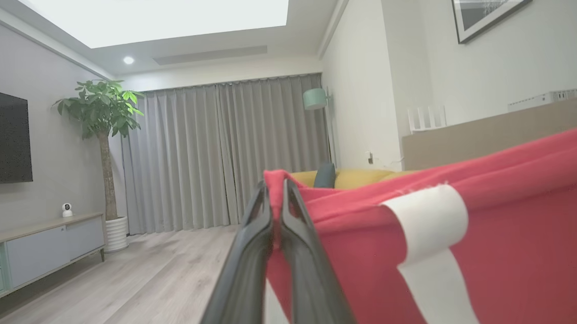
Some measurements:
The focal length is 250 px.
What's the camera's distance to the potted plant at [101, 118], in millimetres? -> 2663 millimetres
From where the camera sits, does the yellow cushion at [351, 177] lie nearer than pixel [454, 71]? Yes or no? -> no
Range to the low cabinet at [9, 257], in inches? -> 56.2 inches
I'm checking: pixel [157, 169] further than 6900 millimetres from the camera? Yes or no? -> no
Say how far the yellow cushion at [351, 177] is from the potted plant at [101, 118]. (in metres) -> 2.752 metres
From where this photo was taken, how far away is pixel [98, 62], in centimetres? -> 309.8 centimetres
